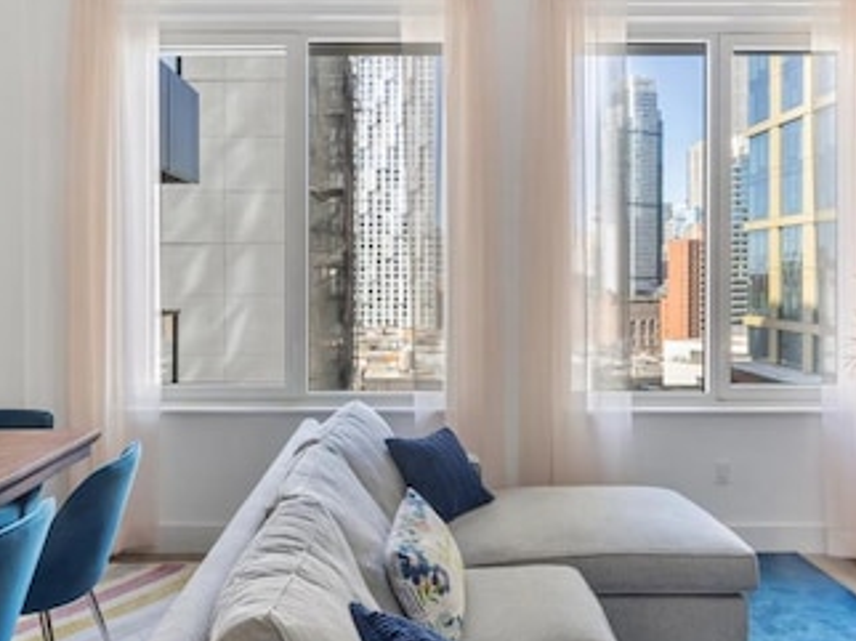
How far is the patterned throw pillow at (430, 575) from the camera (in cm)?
205.3
